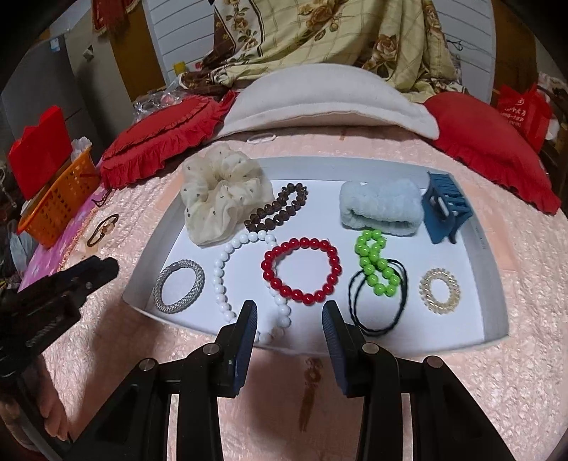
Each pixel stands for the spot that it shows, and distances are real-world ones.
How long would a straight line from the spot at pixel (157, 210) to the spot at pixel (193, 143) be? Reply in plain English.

Estimated: 13.8cm.

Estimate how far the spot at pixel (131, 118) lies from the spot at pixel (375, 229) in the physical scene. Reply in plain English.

That's roughly 165.0cm.

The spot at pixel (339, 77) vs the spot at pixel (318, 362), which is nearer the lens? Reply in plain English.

Closer: the spot at pixel (318, 362)

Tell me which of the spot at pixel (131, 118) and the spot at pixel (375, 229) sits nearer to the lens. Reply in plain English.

Looks like the spot at pixel (375, 229).

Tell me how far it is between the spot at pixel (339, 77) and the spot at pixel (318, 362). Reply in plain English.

Around 42.4cm, point to point.

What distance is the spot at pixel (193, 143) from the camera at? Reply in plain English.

Close to 32.0cm.

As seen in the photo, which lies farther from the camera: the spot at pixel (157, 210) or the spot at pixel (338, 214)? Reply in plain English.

The spot at pixel (157, 210), I'd say.

